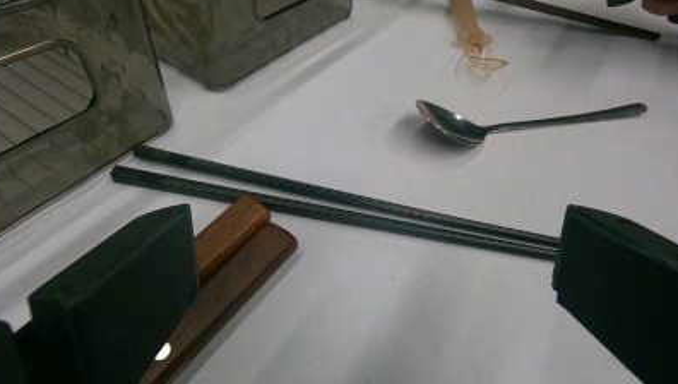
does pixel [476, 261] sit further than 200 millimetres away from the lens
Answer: No.
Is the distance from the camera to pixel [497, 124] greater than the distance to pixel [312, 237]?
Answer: Yes.
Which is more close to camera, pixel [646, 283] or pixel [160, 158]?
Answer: It looks like pixel [646, 283] is nearer.
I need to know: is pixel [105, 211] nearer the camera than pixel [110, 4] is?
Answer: No.
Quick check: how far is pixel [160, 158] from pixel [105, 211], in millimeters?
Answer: It's about 36 millimetres.
